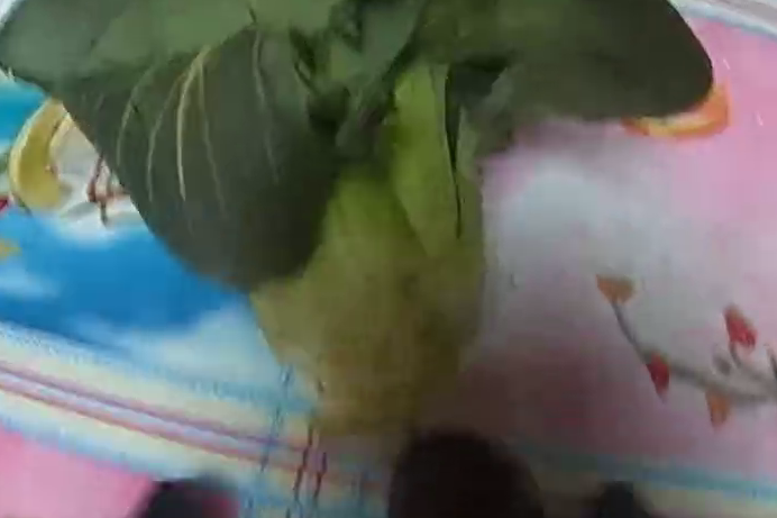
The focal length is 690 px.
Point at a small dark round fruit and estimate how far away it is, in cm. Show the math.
Position in the image: (465, 512)
Edges: (387, 510), (542, 510)
Size in pixels = 542 - 387 = 155 px
Real size ≈ 2.4 cm
Distance from the camera = focal length * real size / size in pixels = 690 * 2.4 / 155 = 10.7 cm
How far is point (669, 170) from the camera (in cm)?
15.7
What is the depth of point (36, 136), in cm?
16.3
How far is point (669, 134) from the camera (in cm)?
16.0
